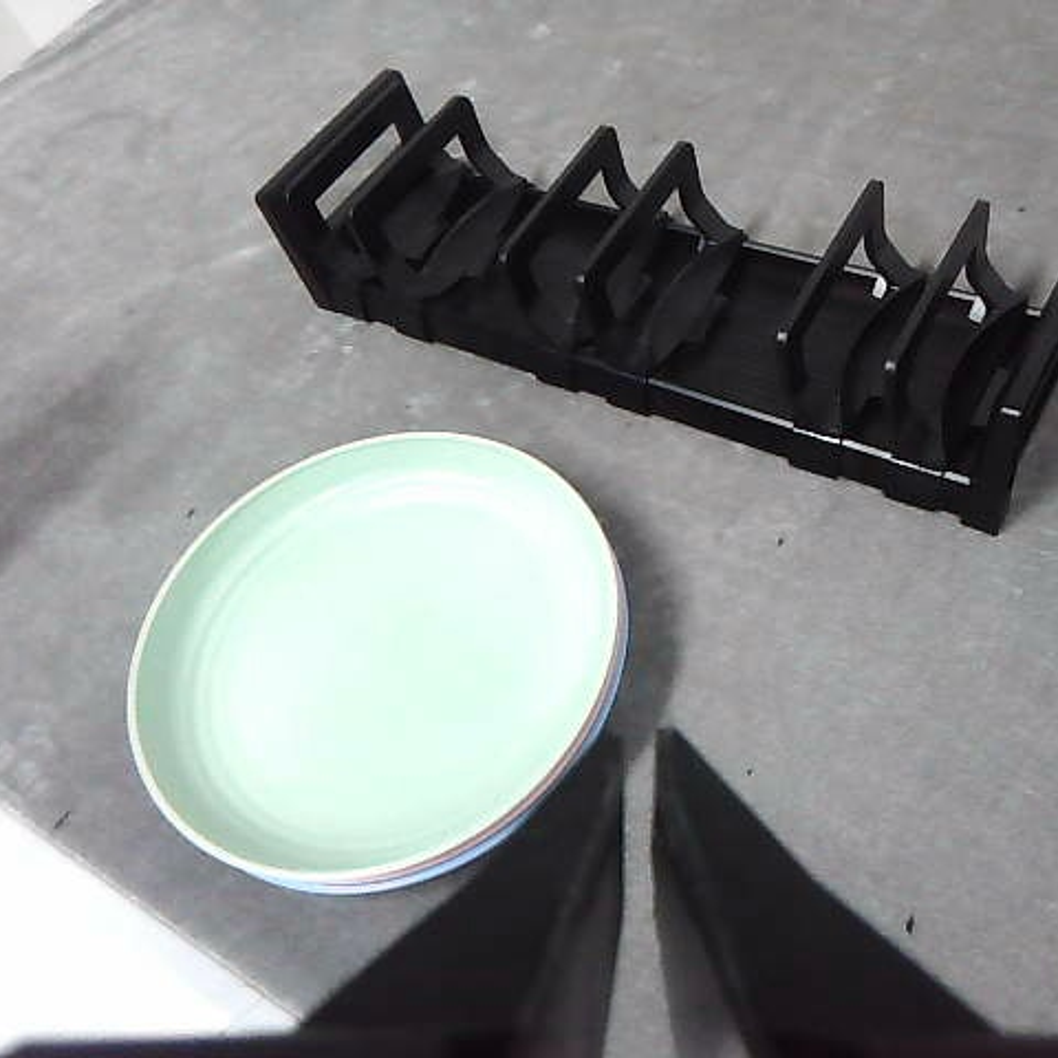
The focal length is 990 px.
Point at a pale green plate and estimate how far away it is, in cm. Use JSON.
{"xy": [380, 655], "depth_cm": 43.0}
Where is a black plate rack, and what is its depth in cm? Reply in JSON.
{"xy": [889, 375], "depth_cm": 39.2}
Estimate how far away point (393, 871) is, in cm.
33.9
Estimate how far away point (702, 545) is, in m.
0.446
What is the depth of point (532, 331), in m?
0.507
